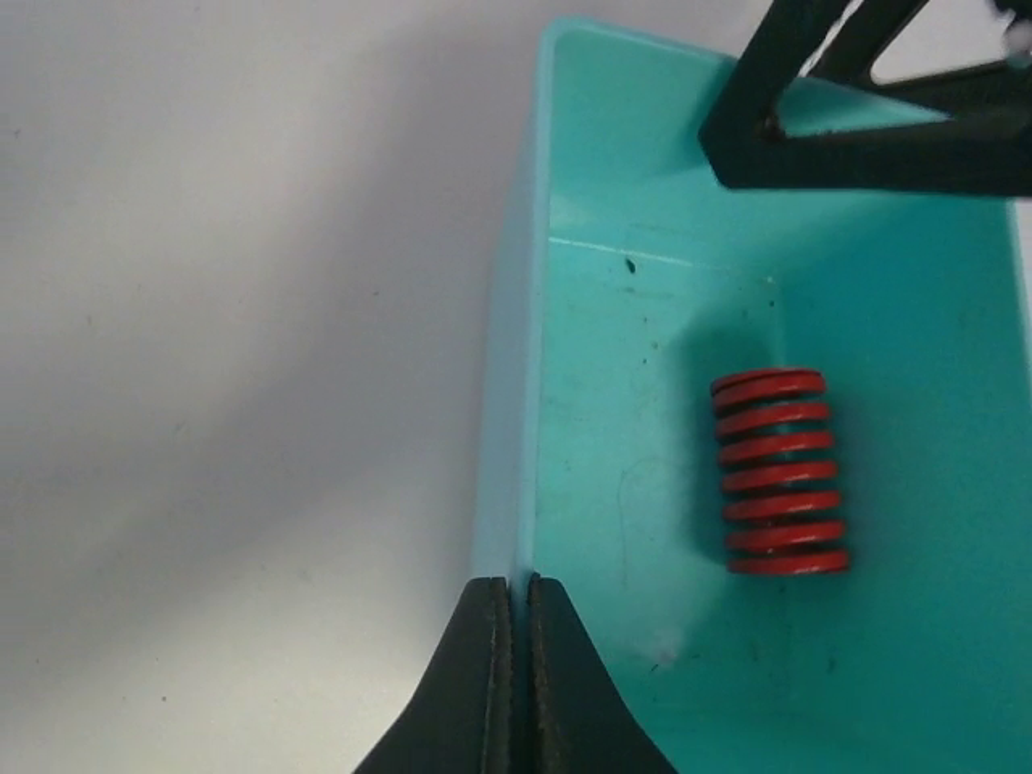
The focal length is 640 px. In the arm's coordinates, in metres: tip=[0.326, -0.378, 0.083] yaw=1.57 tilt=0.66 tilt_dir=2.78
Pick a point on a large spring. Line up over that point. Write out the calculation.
Large spring: at (781, 473)
Spot straight below the gripper: (444, 571)
Offset right in the picture ≈ 0.074 m
Offset up in the picture ≈ 0.023 m
Picture right, in the arm's axes = (cos(yaw), sin(yaw)) = (cos(1.57), sin(1.57)) = (0.001, 1.000)
Picture up, in the arm's axes = (-sin(yaw), cos(yaw)) = (-1.000, 0.001)
Move = offset right * picture right + offset up * picture up = 0.074 * (0.001, 1.000) + 0.023 * (-1.000, 0.001) = (-0.023, 0.074) m
New position = tip + move = (0.326, -0.378) + (-0.023, 0.074) = (0.303, -0.304) m
Length of the move = sqrt((-0.023)^2 + 0.074^2) = 0.077 m
Lined up to begin with (within 0.02 m)? 0.077 >= 0.02, so no
